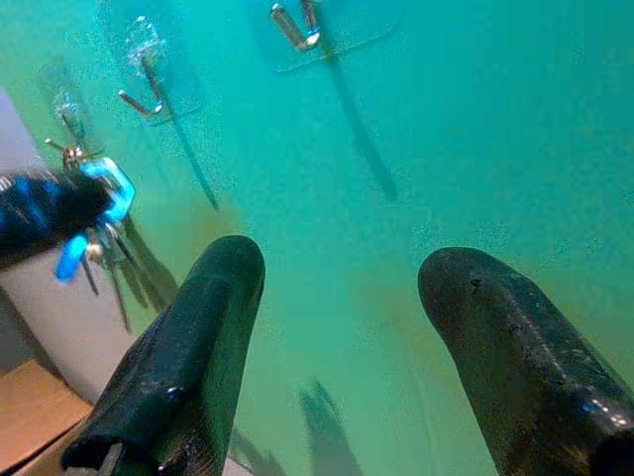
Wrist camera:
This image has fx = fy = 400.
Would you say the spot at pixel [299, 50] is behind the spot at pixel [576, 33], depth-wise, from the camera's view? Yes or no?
yes
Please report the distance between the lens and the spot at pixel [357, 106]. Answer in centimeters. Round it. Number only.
12
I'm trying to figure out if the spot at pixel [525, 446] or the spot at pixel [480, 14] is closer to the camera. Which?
spot at pixel [525, 446]
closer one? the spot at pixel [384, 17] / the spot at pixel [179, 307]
spot at pixel [179, 307]
